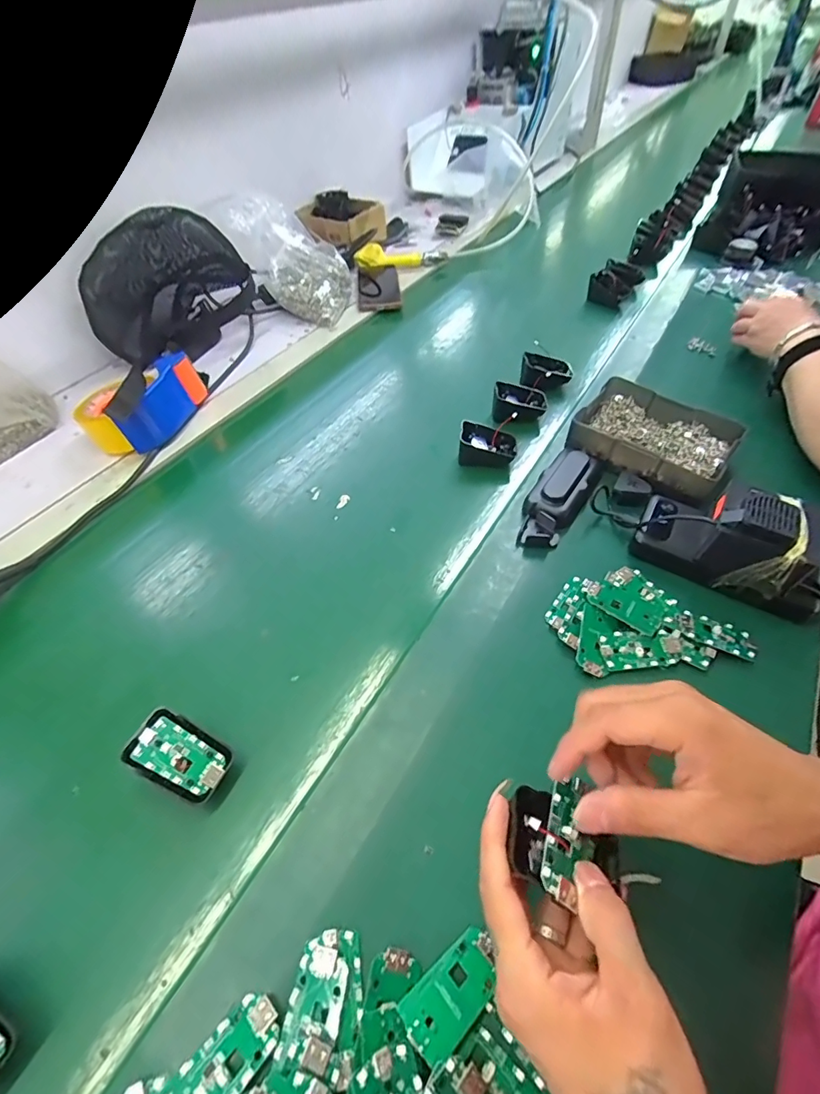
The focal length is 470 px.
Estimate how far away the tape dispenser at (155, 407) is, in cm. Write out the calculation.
Endpoints: (90, 439), (202, 379)
Real size: about 16.7 cm
Size in the image = sqrt((202 - 90)^2 + (439 - 379)^2) = 127 px
Distance from the camera = focal length * real size / size in the image = 470 * 16.7 / 127 = 61.8 cm
